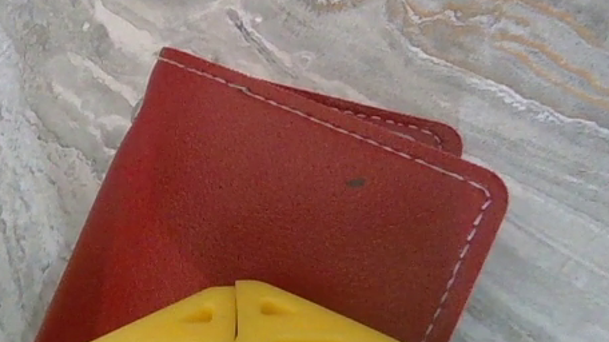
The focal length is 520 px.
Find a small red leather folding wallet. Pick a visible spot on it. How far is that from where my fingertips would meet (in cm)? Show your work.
Where the fingertips would meet: pixel (236, 314), depth ≈ 9.3 cm
Small red leather folding wallet: pixel (345, 203), depth ≈ 8.7 cm
Ahead = object depth - fingertip depth = 8.7 - 9.3 = -0.6 cm
Right of the fingertips ≈ 1.8 cm
Down from the fingertips ≈ -2.1 cm
Straight-line distance = √(ahead² + right² + down²) = √((-0.6)² + 1.8² + (-2.1)²) = 2.8 cm
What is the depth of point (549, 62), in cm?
10.4
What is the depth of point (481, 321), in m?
0.096
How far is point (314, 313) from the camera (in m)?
0.079
